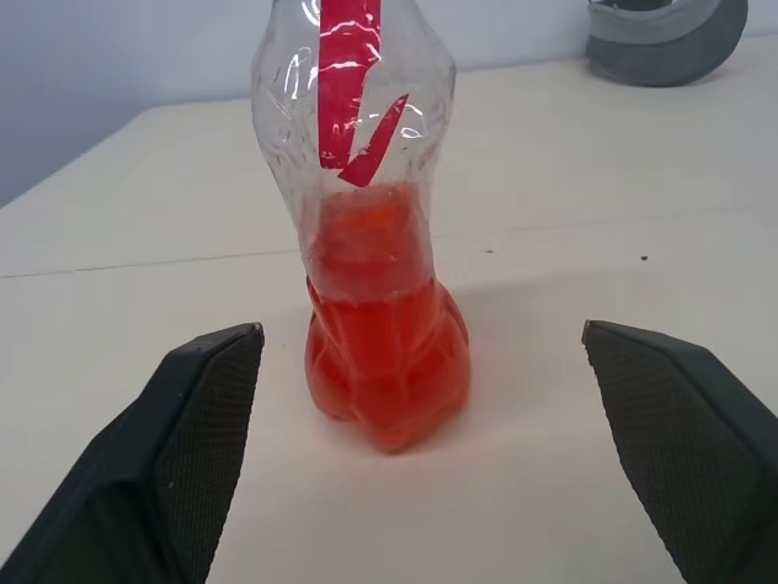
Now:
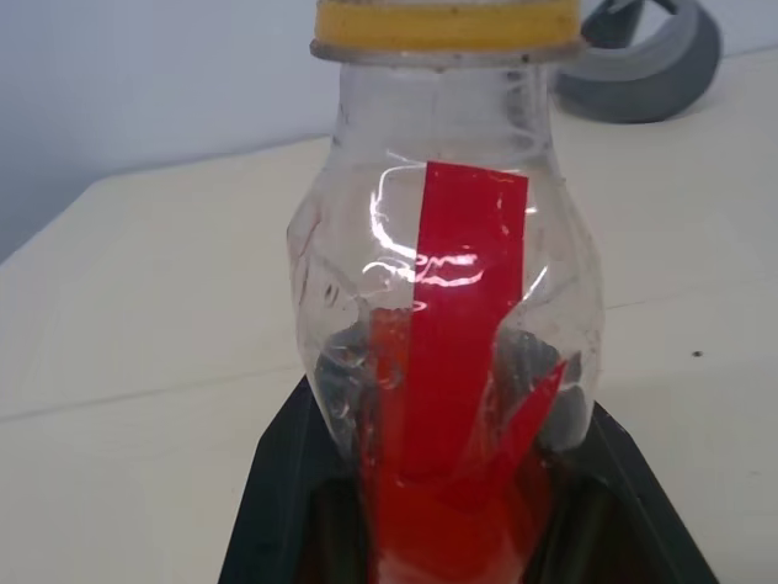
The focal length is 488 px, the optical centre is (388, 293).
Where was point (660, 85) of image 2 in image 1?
[682, 50]
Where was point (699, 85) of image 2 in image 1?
[720, 53]
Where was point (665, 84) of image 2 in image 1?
[687, 49]
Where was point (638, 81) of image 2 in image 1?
[661, 45]
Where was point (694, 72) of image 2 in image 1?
[717, 39]
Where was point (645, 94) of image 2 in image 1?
[667, 58]
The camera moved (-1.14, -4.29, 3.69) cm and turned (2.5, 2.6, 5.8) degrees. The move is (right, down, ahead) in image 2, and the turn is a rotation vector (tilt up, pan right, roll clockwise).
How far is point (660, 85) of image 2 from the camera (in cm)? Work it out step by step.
Match in image 1: (682, 50)
Lens distortion: small
With the camera's turn undone = (682, 50) rotated by (-2.5, -2.6, -5.8) degrees = (623, 56)
Disparity in x = 623 - 660 = -37 px
Pixels from centre = 623 - 388 = 235 px
Depth = (focal length · move right - pixels from centre · move ahead) / disparity = (488 · (-1.14) - 235 · 3.69) / (-37) = (-556.32 - 867.15) / (-37) = -1423.47 / (-37) = 38.5 cm
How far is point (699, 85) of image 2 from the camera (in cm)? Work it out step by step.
Match in image 1: (720, 53)
Lens distortion: small
With the camera's turn undone = (720, 53) rotated by (-2.5, -2.6, -5.8) degrees = (659, 56)
Disparity in x = 659 - 699 = -40 px
Pixels from centre = 659 - 388 = 271 px
Depth = (focal length · move right - pixels from centre · move ahead) / disparity = (488 · (-1.14) - 271 · 3.69) / (-40) = (-556.32 - 999.99) / (-40) = -1556.31 / (-40) = 38.9 cm
